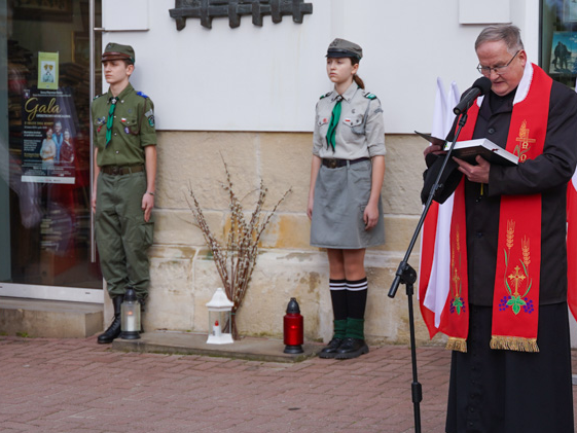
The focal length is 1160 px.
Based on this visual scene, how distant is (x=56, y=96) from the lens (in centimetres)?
975

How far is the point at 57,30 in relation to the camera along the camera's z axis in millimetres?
9715

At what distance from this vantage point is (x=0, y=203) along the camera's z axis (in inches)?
397

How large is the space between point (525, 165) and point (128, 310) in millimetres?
4356

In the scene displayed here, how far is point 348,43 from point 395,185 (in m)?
1.11

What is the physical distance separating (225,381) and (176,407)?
726 mm

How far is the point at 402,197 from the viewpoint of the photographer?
27.3ft

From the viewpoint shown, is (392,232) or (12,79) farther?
(12,79)

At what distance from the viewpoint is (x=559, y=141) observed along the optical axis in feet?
17.2

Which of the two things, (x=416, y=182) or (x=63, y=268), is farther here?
(x=63, y=268)

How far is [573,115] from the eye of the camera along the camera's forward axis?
5.33 m

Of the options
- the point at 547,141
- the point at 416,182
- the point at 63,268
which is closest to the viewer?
the point at 547,141

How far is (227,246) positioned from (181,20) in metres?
1.76

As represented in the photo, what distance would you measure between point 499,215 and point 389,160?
9.88ft

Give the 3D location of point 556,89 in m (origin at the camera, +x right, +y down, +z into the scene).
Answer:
(1.25, -0.59, 5.37)

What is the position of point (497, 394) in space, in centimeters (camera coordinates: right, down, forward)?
(97, 83, 535)

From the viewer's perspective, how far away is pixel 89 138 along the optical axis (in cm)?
959

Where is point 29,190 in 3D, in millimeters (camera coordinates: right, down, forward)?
(-2215, -219, 9965)

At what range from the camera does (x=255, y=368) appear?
310 inches

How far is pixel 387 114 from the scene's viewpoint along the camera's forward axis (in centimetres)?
836

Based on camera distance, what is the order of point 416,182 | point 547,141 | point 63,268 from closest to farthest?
point 547,141 → point 416,182 → point 63,268

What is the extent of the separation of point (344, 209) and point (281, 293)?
1042 millimetres
